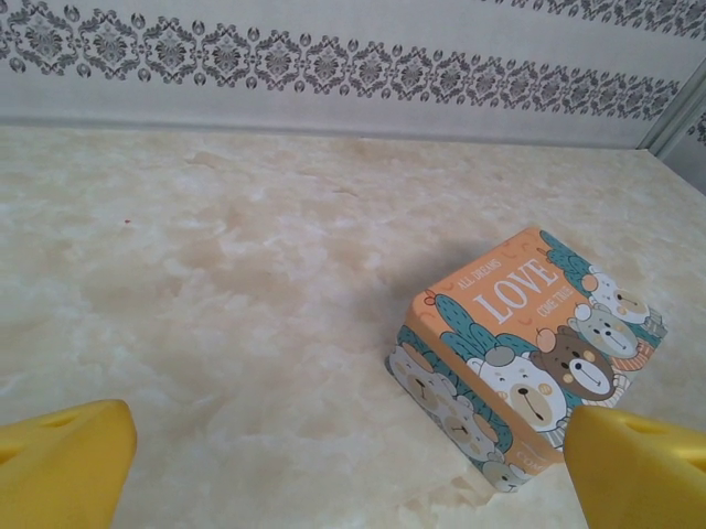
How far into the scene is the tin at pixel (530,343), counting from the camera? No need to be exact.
Depth: 0.28 m.

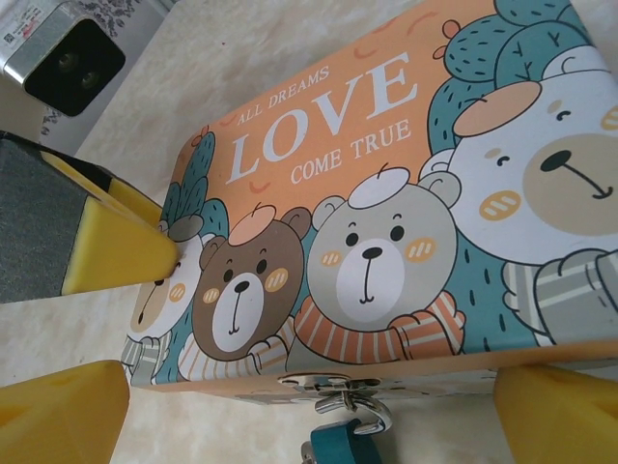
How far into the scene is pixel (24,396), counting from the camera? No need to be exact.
Depth: 0.07 m.

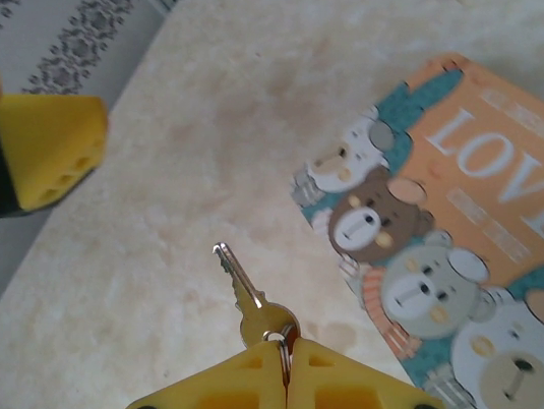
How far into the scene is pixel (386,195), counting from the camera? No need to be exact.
Depth: 0.21 m.

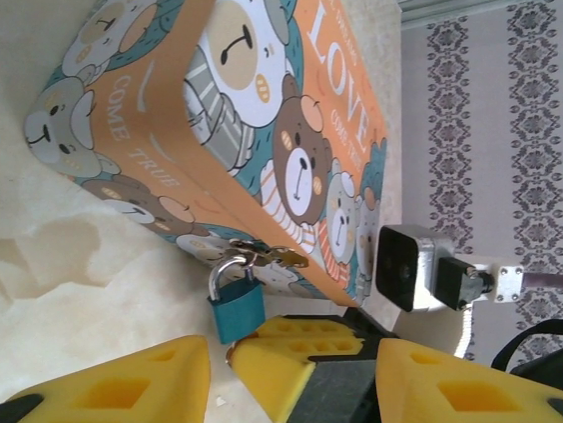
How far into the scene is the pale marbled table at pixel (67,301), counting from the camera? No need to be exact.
Depth: 0.14 m.

